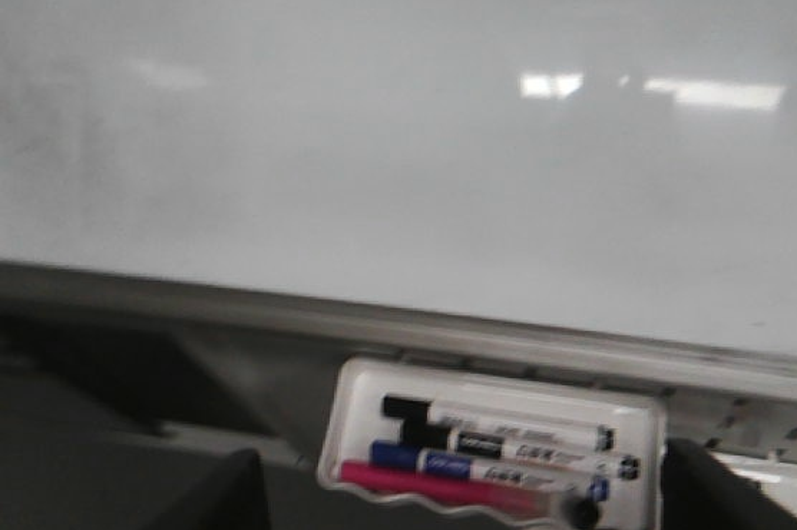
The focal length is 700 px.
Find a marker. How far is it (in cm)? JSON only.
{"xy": [476, 418], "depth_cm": 42.9}
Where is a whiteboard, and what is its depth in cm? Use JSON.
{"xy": [648, 156], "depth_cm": 25.5}
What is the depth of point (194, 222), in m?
0.30
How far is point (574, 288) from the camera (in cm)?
27.9
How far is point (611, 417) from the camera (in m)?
0.42
